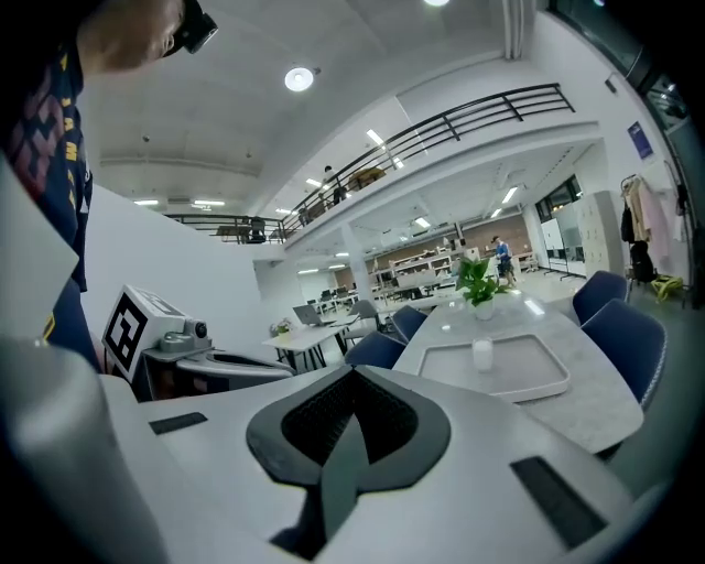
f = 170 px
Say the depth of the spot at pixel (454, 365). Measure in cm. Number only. 49.6
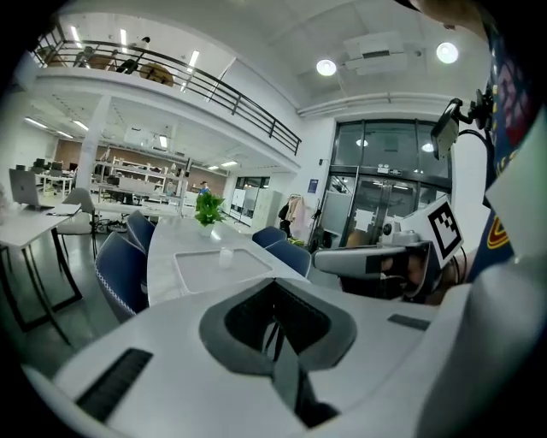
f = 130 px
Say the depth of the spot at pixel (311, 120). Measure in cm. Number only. 433.9
